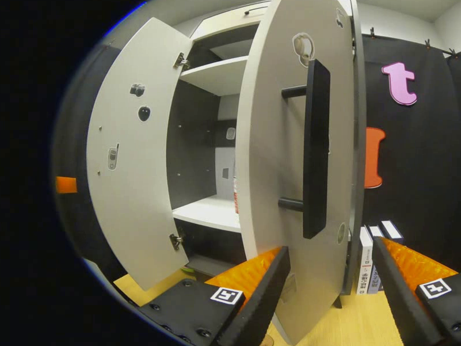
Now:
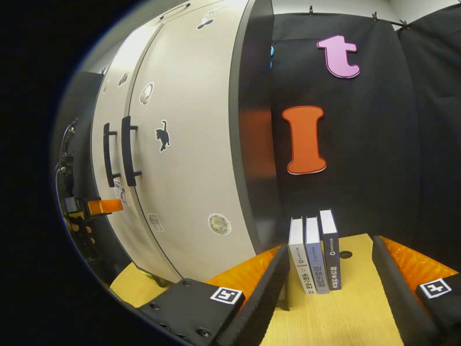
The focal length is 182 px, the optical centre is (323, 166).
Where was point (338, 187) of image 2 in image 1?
[392, 202]
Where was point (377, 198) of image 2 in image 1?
[420, 215]
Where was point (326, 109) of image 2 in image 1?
[387, 132]
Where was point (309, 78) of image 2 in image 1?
[374, 102]
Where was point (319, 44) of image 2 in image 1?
[384, 69]
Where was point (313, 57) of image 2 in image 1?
[378, 82]
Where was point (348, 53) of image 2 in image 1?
[407, 81]
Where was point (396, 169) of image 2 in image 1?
[439, 190]
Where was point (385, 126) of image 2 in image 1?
[434, 151]
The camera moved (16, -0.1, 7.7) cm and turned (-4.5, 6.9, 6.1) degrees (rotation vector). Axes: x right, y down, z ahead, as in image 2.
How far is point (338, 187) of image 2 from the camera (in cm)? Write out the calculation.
Same point in image 1: (392, 202)
Lens distortion: too large to triangulate
Estimated depth ≈ 72.8 cm
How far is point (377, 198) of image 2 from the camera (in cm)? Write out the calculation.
Same point in image 1: (420, 215)
Lens distortion: too large to triangulate
Estimated depth ≈ 76.1 cm
